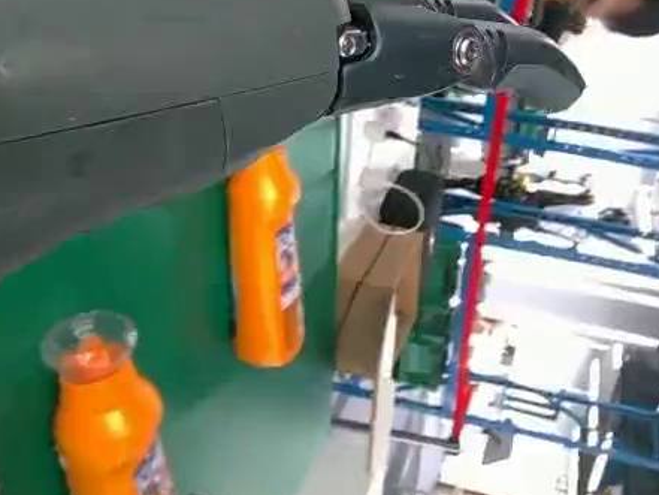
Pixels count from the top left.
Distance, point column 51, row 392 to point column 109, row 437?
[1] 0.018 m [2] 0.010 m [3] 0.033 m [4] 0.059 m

[4] 0.059 m

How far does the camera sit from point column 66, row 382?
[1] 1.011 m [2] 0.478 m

[2] 0.478 m

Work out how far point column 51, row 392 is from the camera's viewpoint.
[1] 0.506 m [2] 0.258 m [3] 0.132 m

[1] 0.506 m

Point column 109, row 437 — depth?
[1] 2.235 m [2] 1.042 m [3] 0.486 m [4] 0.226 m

[3] 0.486 m

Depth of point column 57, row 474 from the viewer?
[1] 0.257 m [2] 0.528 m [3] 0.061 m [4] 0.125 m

[2] 0.528 m

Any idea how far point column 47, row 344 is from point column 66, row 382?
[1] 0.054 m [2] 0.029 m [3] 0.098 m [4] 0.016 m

[2] 0.029 m

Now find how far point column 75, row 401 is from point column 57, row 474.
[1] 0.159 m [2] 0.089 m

[2] 0.089 m

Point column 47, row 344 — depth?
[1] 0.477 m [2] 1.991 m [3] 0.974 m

[1] 0.477 m

